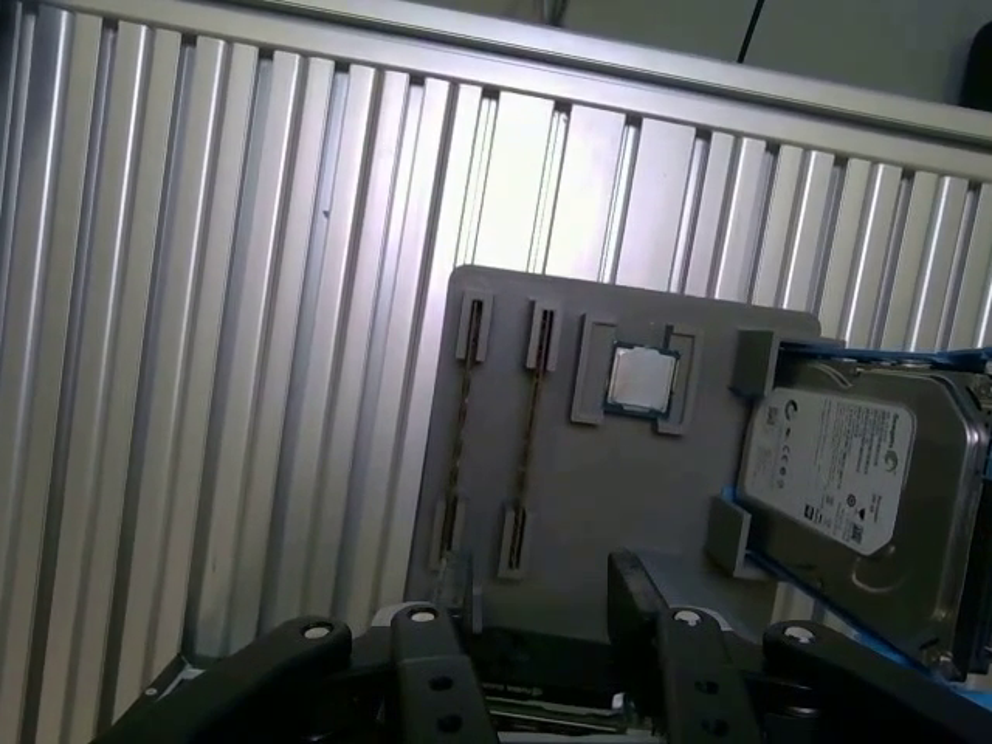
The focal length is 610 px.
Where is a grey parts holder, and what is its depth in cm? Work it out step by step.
Location: (611, 481)
Edges: (430, 438), (736, 481)
Size in the image = √((736 − 430)² + (481 − 438)²) = 309 px
True size ≈ 17.1 cm
Depth = focal length × true size / size in the image = 610 × 17.1 / 309 = 33.8 cm
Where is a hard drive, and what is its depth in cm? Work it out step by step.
Location: (862, 484)
Edges: (864, 363), (864, 628)
Size in the image = 628 − 363 = 265 px
True size ≈ 10.2 cm
Depth = focal length × true size / size in the image = 610 × 10.2 / 265 = 23.5 cm
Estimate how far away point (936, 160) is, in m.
0.339
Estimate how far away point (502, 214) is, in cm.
33.0
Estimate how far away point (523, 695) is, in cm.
26.8
